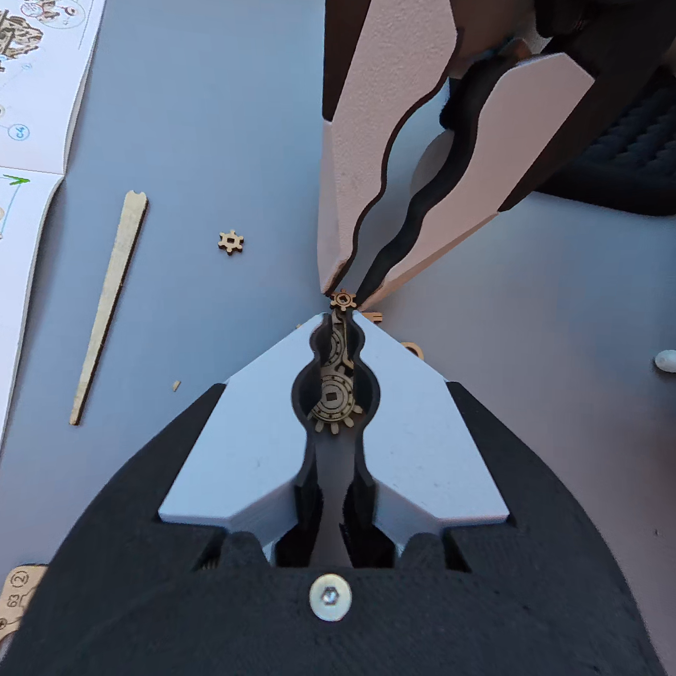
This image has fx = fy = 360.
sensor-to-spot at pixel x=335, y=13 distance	9.4 centimetres
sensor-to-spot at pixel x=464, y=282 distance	19.3 centimetres
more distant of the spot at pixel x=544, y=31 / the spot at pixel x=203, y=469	the spot at pixel x=544, y=31
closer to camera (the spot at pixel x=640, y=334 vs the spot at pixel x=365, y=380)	the spot at pixel x=365, y=380
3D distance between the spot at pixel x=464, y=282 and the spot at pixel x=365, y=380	11.8 centimetres
